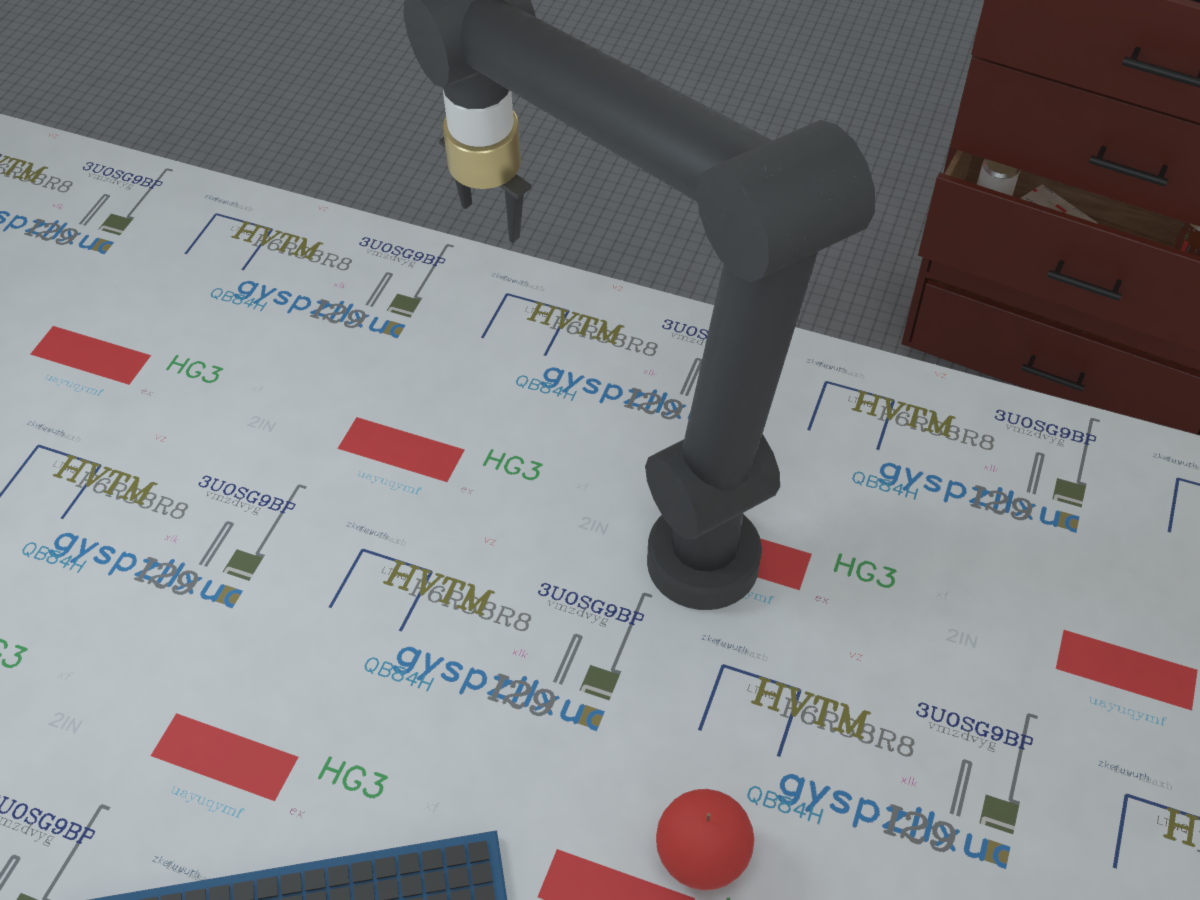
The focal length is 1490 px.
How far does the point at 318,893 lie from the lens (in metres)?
1.192

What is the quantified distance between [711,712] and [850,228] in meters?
0.503

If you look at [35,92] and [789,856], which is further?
[35,92]

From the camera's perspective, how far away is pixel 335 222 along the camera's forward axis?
1.693m

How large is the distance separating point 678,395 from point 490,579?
292 millimetres

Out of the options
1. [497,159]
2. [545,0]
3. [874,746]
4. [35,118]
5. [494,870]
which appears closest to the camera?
[494,870]

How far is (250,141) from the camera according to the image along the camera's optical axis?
9.486 ft

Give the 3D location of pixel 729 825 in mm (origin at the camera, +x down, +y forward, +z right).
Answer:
(296, 1173, 102)

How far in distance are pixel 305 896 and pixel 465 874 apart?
12.9 cm

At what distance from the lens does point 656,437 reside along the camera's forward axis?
1503 mm

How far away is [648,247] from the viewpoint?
2717 millimetres

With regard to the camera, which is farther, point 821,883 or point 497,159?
point 497,159

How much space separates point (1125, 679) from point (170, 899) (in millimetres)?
842

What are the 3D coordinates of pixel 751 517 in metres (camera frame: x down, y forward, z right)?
(0.065, 1.443, 0.147)

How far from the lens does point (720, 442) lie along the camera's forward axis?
3.927ft

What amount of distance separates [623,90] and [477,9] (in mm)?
216

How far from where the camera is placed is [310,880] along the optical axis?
1199 mm

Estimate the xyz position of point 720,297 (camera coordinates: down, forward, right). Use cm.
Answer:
(-11.0, 107.3, 8.7)

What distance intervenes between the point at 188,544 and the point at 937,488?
2.390 feet

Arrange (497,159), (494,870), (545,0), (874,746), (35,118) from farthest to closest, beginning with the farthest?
(545,0) > (35,118) > (497,159) > (874,746) > (494,870)

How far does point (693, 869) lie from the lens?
1.167 meters

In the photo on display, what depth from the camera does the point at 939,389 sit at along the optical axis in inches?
60.80
